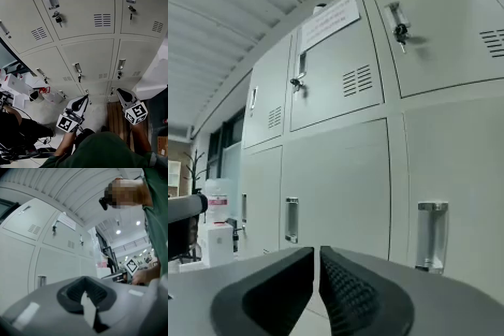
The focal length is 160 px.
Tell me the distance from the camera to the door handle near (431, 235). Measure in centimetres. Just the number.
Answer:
22.2
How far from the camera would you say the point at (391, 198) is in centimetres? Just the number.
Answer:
26.3
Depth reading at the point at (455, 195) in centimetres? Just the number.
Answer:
21.2
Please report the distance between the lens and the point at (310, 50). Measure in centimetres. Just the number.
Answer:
42.6
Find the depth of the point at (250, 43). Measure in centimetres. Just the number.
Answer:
146.2
